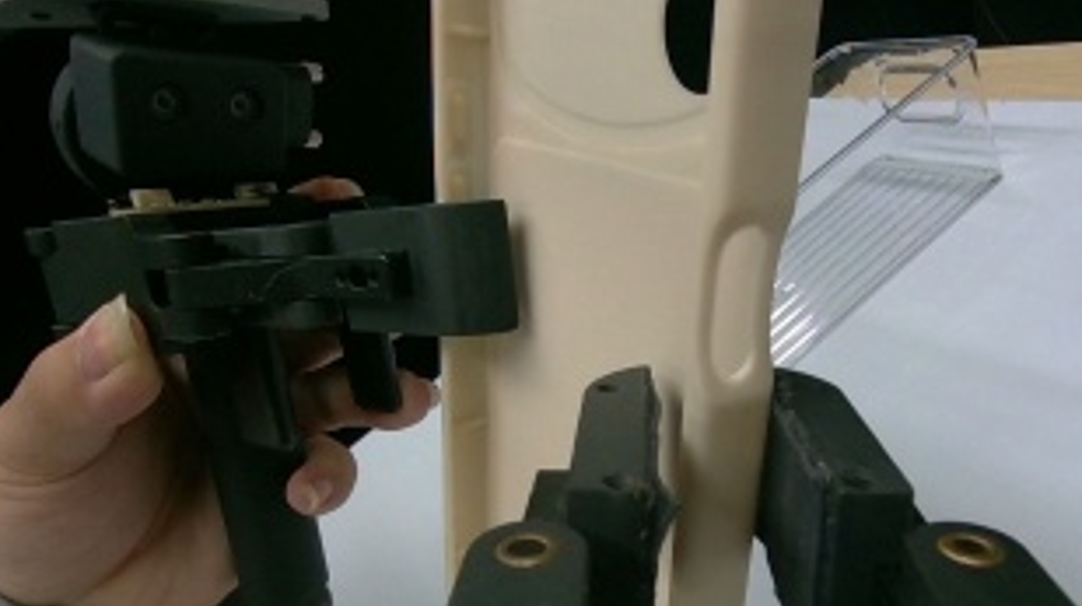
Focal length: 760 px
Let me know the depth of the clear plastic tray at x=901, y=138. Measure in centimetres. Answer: 46.4
